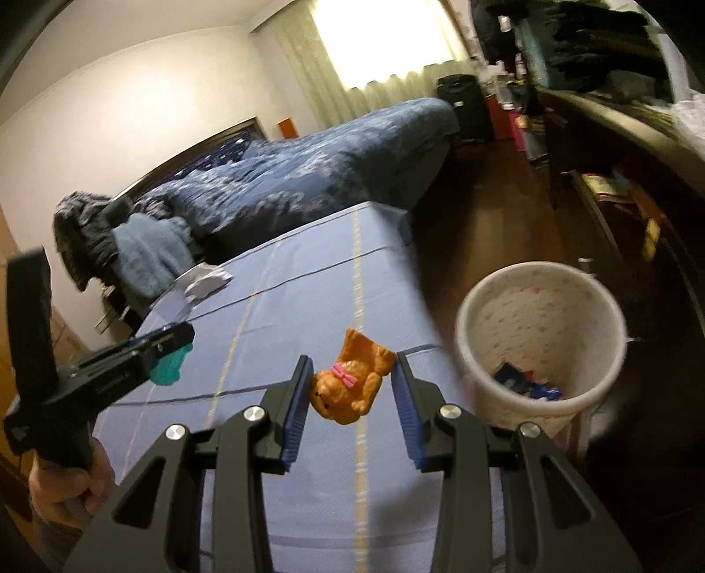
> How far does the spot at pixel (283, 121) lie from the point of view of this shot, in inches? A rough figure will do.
111 in
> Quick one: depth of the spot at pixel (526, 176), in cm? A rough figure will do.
142 cm
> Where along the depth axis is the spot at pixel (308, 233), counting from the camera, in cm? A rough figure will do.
47 cm
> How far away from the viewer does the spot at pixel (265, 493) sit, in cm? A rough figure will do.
15 cm
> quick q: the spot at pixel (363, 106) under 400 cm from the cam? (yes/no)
yes
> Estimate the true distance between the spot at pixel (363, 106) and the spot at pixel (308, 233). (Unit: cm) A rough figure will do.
311 cm
